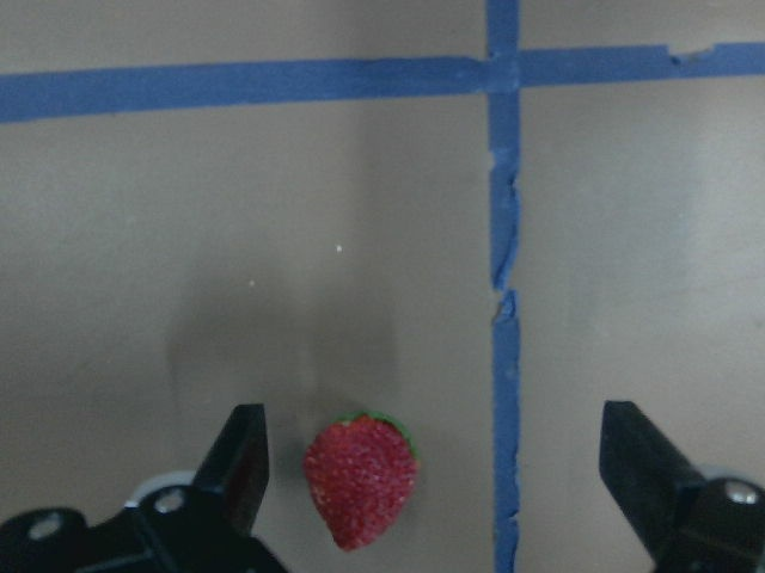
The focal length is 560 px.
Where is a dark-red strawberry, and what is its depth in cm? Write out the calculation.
Location: (360, 464)
Opposite edges: (334, 421), (391, 523)
Size in the image = sqrt((391 - 334)^2 + (523 - 421)^2) = 117 px
True size ≈ 3.3 cm
Distance from the camera = focal length * true size / size in the image = 560 * 3.3 / 117 = 15.8 cm
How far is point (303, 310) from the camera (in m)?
0.16
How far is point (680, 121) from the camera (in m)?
0.17
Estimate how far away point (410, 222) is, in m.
0.16
